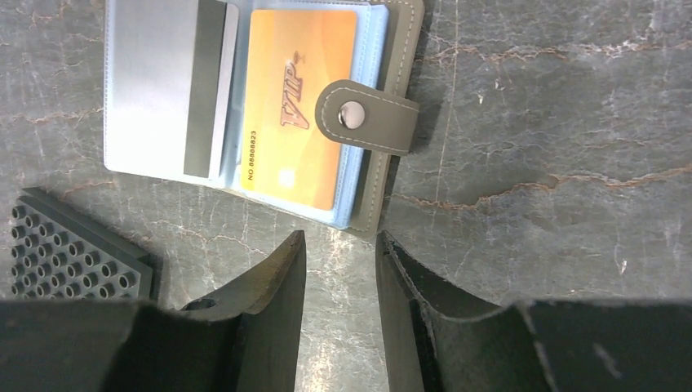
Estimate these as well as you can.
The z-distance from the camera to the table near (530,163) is 13.7 centimeters.
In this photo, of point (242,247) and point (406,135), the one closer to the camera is point (406,135).
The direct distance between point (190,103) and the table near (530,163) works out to 15.7 centimeters.
